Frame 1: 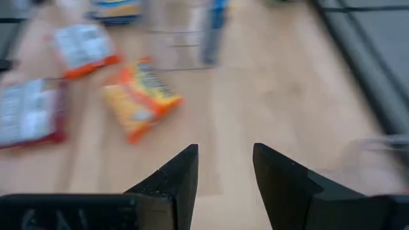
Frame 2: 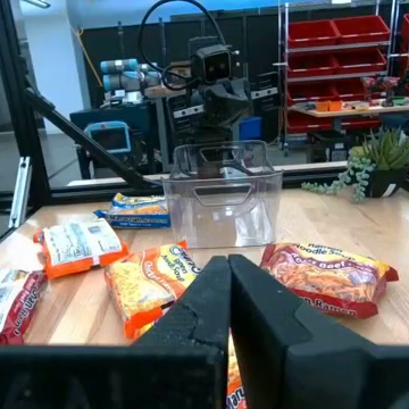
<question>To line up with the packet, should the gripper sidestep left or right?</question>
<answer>right</answer>
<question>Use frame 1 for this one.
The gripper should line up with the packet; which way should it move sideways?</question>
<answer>left</answer>
